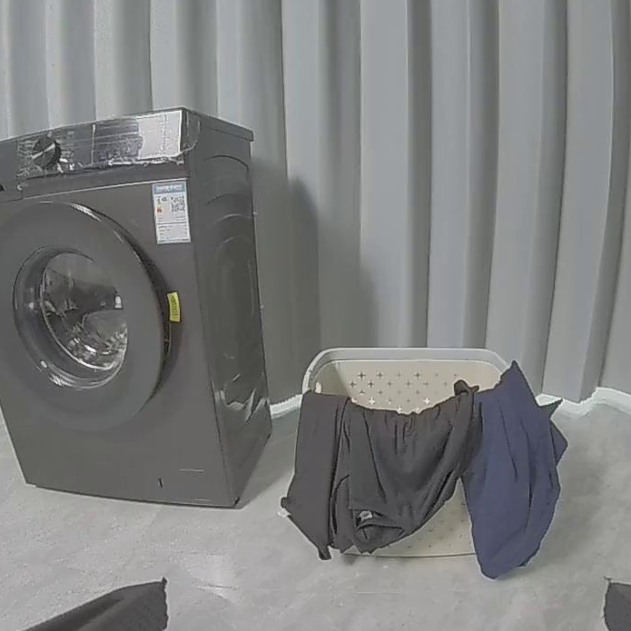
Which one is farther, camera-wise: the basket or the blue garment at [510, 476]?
the basket
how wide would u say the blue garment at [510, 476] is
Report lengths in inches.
6.1 inches
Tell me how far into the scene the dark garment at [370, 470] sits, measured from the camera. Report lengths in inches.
29.3 inches
